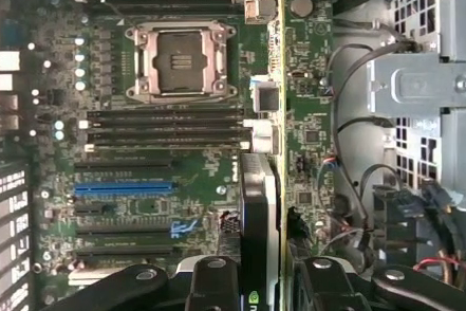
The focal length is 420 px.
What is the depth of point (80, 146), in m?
0.39
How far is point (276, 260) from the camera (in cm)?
13.0
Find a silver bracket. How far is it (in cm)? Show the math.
Location: (411, 86)
Endpoints: (424, 53), (425, 116)
Size in pixels = sqrt((425 - 424)**2 + (116 - 53)**2) = 63 px
Real size ~ 4.8 cm
Distance = focal length * real size / size in pixels = 420 * 4.8 / 63 = 32.0 cm
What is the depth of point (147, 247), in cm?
39.0
